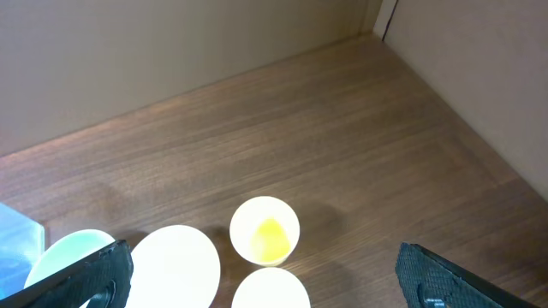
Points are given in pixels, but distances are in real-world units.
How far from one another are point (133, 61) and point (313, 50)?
35.1 cm

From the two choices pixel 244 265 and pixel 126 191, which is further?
pixel 126 191

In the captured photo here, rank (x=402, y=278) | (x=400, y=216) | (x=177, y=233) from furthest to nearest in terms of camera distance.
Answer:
(x=400, y=216), (x=177, y=233), (x=402, y=278)

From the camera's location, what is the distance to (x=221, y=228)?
397 mm

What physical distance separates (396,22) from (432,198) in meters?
0.359

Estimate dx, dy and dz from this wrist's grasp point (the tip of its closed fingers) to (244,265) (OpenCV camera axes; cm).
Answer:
(-3.6, 11.5, 27.4)

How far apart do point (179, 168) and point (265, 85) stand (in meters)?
0.227

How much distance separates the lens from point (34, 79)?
0.411 m

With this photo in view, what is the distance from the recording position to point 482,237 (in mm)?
368

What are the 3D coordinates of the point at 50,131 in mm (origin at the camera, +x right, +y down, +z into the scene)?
(-394, -39, 490)

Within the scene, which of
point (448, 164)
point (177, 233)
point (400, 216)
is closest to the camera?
point (177, 233)

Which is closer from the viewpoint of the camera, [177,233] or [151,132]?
[177,233]

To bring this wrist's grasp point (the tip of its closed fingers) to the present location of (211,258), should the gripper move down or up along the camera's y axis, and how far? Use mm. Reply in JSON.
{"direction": "down", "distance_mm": 96}

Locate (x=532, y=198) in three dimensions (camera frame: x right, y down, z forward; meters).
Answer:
(0.371, 0.064, 0.392)

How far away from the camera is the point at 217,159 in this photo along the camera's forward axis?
0.460 meters

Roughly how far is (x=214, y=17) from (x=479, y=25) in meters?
0.403

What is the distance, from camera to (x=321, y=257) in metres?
0.367

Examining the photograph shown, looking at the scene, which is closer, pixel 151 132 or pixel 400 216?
pixel 400 216

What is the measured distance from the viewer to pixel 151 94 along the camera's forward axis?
0.516 metres

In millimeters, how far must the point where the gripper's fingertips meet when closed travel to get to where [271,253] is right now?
293

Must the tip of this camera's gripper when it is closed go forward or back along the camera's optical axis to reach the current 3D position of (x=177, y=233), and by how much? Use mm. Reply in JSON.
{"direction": "forward", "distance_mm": 260}

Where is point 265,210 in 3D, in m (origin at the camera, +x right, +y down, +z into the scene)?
(-0.007, 0.073, 0.349)

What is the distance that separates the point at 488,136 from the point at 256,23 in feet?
1.412

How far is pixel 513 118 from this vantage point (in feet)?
1.314

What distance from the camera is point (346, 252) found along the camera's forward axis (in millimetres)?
369

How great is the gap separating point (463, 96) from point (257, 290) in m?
0.450

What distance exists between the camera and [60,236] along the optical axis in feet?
1.332
